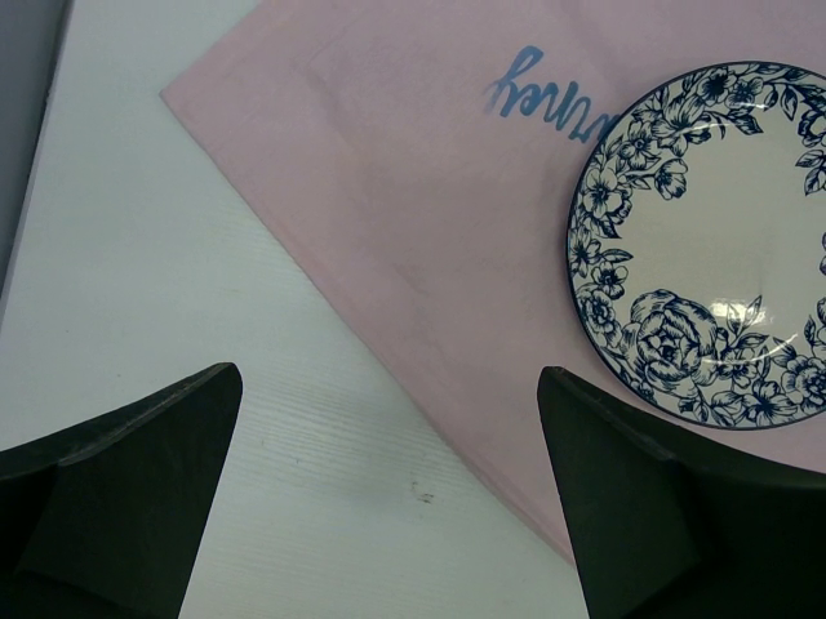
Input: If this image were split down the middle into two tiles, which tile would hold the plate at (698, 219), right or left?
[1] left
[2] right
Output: [2]
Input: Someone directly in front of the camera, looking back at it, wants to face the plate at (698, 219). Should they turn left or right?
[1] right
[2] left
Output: [2]
